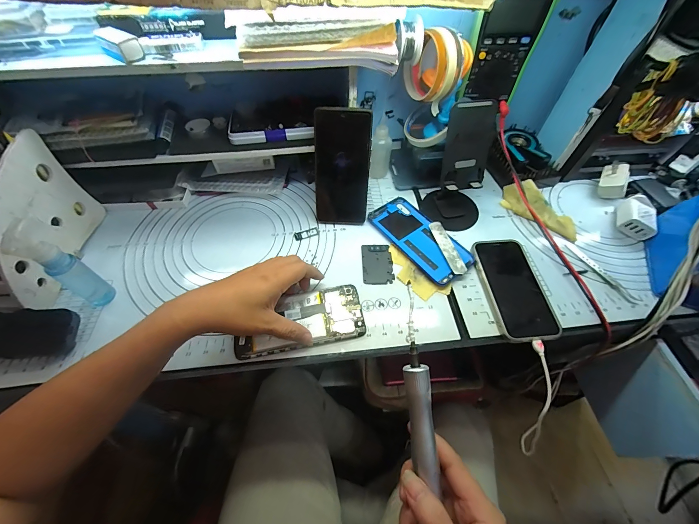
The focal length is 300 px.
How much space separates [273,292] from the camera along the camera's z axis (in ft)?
1.061

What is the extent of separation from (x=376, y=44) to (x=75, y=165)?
16.69 inches

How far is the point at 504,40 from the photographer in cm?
39.1

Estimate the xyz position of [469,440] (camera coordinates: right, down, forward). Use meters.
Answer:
(0.227, 0.337, 0.559)

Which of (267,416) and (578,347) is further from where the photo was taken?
(267,416)

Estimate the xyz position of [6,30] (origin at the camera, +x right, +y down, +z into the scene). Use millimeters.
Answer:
(-358, -242, 309)

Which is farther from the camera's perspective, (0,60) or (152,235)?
(152,235)

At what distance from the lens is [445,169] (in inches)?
16.57

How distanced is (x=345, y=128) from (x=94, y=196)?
381 mm

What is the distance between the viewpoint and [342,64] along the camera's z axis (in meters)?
0.335

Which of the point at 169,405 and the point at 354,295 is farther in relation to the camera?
the point at 169,405

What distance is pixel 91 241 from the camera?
439mm

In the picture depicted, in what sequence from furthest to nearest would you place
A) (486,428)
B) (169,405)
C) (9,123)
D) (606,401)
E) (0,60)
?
1. (169,405)
2. (486,428)
3. (606,401)
4. (9,123)
5. (0,60)

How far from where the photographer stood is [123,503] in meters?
0.571

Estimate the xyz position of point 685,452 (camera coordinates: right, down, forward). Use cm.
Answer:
(42.9, 24.4, 37.8)

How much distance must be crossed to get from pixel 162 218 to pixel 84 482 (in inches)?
17.48

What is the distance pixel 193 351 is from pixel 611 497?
3.983 ft

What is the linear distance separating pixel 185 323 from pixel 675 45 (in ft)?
2.061

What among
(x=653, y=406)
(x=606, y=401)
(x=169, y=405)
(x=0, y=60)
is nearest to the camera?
(x=0, y=60)

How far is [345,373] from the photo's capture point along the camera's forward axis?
81.9 cm

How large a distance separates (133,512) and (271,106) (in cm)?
81.5

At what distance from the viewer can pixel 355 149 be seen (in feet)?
1.330

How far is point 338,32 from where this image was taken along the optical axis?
1.051 ft
